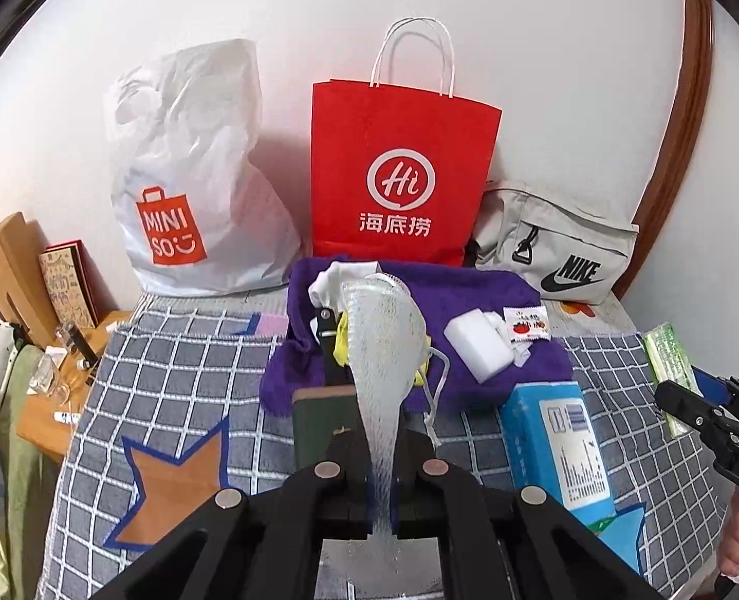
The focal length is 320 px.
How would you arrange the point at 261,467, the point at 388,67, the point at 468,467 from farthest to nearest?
1. the point at 388,67
2. the point at 468,467
3. the point at 261,467

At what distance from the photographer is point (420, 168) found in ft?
1.20

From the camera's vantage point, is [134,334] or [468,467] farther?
[134,334]

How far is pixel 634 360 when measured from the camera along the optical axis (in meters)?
0.41

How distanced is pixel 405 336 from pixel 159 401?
317 mm

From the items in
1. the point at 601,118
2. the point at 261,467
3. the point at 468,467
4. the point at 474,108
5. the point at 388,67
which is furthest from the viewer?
the point at 601,118

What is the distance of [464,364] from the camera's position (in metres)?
0.36

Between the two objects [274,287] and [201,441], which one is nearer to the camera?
[201,441]

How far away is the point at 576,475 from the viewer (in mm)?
208

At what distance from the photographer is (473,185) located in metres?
0.38

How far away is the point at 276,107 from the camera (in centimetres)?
39.7

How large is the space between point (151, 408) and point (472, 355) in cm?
37.2

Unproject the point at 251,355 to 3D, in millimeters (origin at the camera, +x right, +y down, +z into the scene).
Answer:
(-137, 62, 344)

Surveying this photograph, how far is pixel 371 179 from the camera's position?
0.38 m

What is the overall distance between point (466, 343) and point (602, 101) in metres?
0.54

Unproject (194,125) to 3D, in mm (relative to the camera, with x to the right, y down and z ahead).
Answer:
(-171, -176, 241)

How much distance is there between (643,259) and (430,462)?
82.2 centimetres

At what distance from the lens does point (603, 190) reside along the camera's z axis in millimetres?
506

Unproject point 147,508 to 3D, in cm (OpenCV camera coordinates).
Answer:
(-21.1, 18.8, 19.1)

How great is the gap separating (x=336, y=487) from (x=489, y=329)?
1.093ft

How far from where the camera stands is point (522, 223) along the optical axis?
1.437ft

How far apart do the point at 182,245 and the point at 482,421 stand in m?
0.39

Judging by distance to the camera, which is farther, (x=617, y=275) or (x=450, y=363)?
(x=617, y=275)
